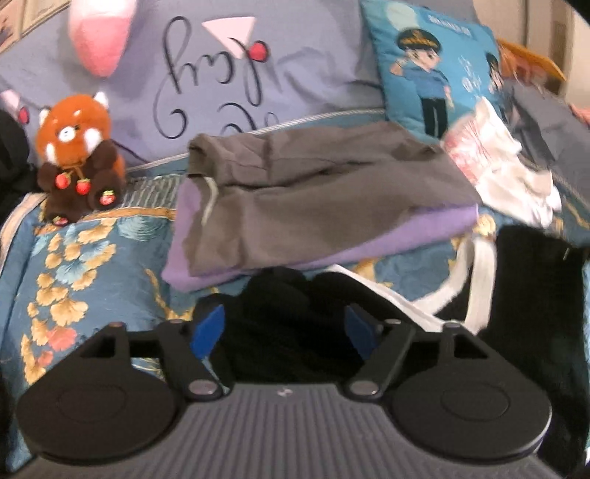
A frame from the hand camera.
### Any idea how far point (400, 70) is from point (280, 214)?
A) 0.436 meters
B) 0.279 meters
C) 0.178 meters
A

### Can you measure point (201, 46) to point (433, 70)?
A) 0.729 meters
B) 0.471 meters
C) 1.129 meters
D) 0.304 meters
B

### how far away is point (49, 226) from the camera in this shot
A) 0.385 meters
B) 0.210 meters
A

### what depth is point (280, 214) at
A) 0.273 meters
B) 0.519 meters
A

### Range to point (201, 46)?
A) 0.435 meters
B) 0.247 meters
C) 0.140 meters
A

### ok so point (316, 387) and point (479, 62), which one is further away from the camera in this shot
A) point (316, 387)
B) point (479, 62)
B

